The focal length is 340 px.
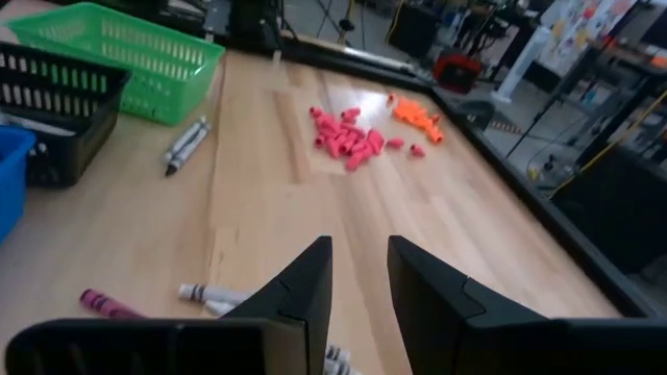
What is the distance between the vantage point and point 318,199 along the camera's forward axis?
1.043 feet

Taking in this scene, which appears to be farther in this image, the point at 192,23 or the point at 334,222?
the point at 192,23

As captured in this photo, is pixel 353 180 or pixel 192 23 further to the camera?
pixel 192 23

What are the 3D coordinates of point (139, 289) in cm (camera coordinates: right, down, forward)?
(-11.4, 5.9, 19.9)

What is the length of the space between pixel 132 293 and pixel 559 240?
1.409 feet

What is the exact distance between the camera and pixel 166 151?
0.295 meters

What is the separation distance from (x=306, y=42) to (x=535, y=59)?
405.6 cm

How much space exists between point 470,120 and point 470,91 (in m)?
3.342

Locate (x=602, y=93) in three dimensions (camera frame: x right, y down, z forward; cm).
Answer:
(261.3, -92.0, 322.4)

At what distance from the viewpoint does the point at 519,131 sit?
327.2 centimetres

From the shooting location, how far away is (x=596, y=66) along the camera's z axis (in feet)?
10.250

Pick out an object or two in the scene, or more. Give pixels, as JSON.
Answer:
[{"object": "green tray", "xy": [119, 52]}]

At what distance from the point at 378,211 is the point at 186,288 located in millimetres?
190

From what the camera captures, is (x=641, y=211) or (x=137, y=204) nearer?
(x=137, y=204)

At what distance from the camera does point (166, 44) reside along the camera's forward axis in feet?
1.237

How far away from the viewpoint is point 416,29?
348.0cm

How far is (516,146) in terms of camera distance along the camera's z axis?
290.8 centimetres

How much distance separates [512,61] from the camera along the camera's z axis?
3.548 m
